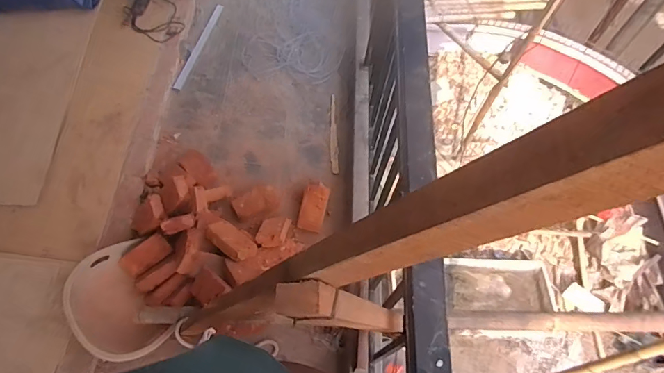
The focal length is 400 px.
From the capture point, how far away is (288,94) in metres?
2.019

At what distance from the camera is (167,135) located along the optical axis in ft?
6.030

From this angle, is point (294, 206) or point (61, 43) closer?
point (294, 206)

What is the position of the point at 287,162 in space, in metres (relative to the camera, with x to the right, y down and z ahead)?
(-0.214, -0.112, 1.860)

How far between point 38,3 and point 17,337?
5.535 ft

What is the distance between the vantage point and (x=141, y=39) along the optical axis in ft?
6.707

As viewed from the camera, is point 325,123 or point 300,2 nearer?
point 325,123

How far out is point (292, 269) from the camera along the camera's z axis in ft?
1.679

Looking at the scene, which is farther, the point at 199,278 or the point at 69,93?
the point at 69,93

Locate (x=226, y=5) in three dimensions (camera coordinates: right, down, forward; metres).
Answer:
(-0.590, -0.993, 2.205)

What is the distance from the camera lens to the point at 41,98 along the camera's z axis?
6.272ft

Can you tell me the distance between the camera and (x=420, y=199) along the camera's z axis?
0.319 metres

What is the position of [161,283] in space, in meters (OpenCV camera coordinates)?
(-0.660, 0.373, 1.475)

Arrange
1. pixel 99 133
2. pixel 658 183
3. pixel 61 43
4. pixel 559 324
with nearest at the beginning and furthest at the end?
pixel 658 183 < pixel 559 324 < pixel 99 133 < pixel 61 43

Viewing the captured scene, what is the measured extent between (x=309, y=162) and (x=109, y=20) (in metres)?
1.332

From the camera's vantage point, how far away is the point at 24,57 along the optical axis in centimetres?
196.8

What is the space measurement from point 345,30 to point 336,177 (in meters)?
0.804

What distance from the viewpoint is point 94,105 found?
1894 mm

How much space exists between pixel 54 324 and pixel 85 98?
1114mm

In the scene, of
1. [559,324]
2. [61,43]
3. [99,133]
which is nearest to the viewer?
[559,324]

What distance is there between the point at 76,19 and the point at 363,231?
2.357 meters

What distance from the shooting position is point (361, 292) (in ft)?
4.854

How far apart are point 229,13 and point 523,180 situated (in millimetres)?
2270
